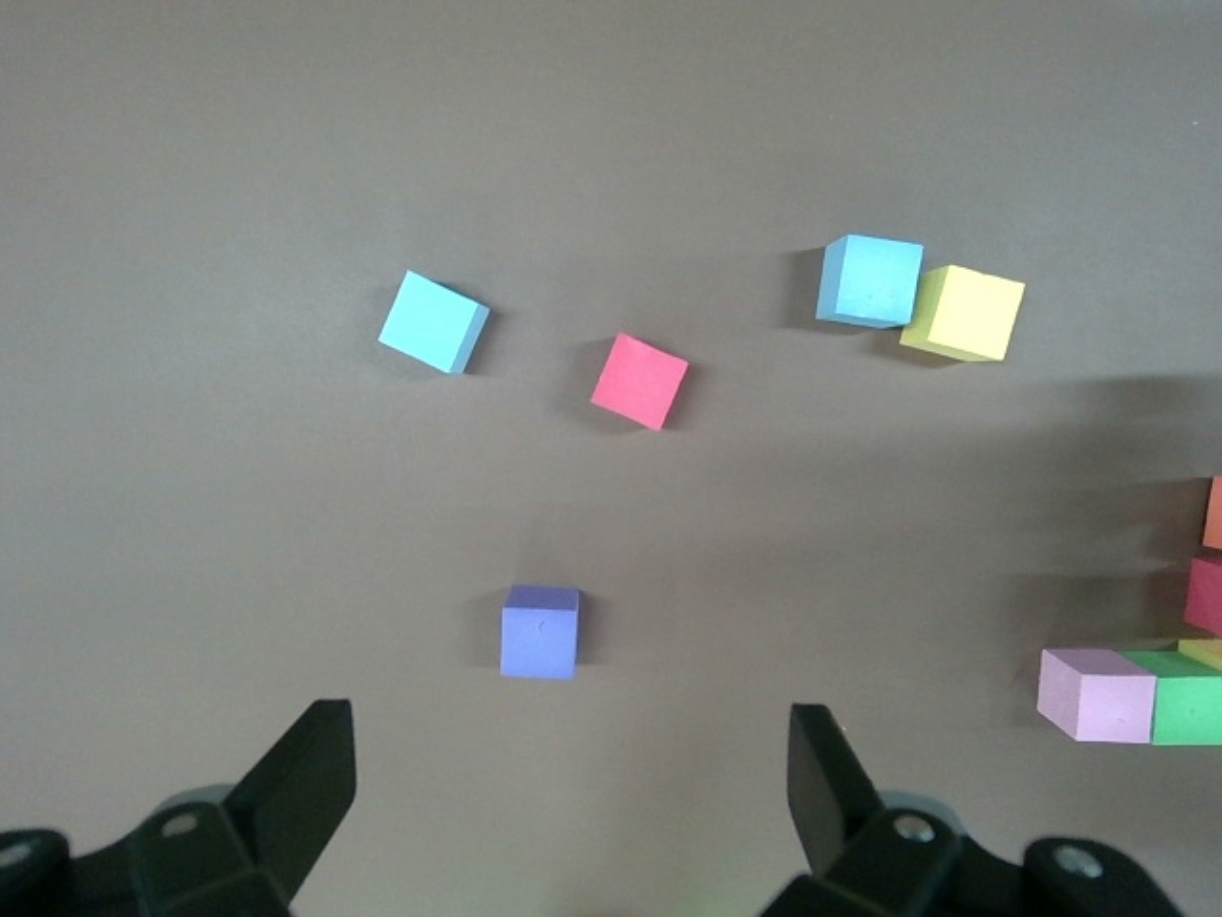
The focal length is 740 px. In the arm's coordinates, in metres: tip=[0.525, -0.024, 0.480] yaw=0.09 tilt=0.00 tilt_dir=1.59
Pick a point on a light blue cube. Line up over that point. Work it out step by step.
Light blue cube: pixel (541, 612)
Going straight down, the gripper lands at: (606, 490)
Gap right in the picture ~ -0.055 m
Gap up in the picture ~ -0.092 m
Picture right, in the arm's axes = (cos(yaw), sin(yaw)) = (cos(0.09), sin(0.09)) = (0.996, 0.090)
Picture up, in the arm's axes = (-sin(yaw), cos(yaw)) = (-0.090, 0.996)
Move = gap right * picture right + gap up * picture up = -0.055 * (0.996, 0.090) + (-0.092) * (-0.090, 0.996) = (-0.046, -0.097) m
Target = tip + move = (0.525, -0.024) + (-0.046, -0.097) = (0.479, -0.121) m
Distance to move = sqrt((-0.046)**2 + (-0.097)**2) = 0.107 m
Lined up to begin with (within 0.02 m)? 0.107 >= 0.02, so no
